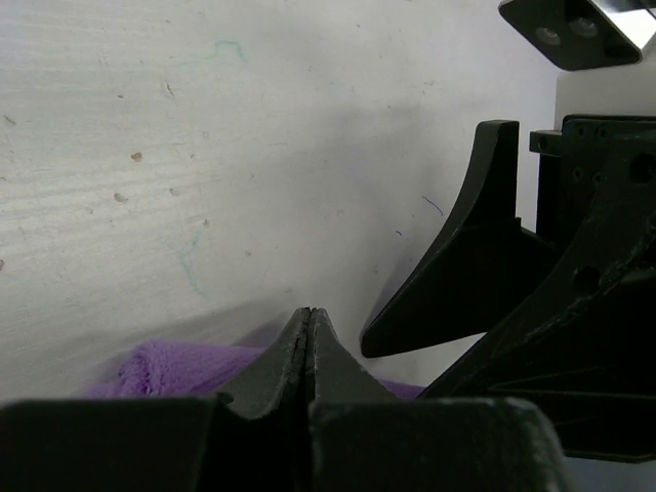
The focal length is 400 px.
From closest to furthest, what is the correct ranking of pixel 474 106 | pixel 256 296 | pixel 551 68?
pixel 256 296
pixel 474 106
pixel 551 68

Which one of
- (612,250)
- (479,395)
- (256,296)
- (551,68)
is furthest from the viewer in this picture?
(551,68)

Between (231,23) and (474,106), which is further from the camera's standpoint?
(474,106)

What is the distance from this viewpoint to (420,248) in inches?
9.43

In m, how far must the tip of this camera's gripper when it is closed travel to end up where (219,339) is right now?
0.034

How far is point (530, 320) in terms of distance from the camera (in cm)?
12.2

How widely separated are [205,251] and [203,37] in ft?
0.279

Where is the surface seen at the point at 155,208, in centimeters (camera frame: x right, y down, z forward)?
(-6.0, -1.4, 13.3)

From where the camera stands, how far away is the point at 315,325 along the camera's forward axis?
0.405 feet

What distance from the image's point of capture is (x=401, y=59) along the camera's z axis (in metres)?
0.255

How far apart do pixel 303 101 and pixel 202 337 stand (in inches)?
4.60

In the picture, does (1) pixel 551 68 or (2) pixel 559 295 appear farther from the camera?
(1) pixel 551 68

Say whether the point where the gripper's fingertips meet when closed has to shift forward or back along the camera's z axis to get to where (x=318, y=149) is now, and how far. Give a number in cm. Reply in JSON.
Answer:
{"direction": "forward", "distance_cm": 4.3}

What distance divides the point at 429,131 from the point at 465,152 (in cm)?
4.7

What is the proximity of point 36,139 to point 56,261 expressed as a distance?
0.035 m

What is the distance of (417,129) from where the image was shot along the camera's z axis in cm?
25.6

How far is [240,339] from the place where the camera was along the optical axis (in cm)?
14.8

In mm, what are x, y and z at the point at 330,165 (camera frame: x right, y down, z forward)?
(-2, -41, 195)

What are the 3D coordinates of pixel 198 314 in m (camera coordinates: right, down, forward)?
(-0.047, 0.022, 0.138)

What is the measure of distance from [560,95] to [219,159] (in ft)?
0.458

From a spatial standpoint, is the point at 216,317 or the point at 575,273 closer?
the point at 575,273

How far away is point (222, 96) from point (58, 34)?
5.5 centimetres

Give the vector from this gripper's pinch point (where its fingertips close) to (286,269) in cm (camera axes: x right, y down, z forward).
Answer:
(-1.2, -1.6, 2.0)

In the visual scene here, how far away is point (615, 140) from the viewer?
0.110m

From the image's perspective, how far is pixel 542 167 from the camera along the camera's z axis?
168mm

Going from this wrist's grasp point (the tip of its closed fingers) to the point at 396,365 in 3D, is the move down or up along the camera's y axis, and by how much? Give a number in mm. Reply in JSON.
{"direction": "down", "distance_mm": 36}

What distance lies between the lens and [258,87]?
0.171 metres
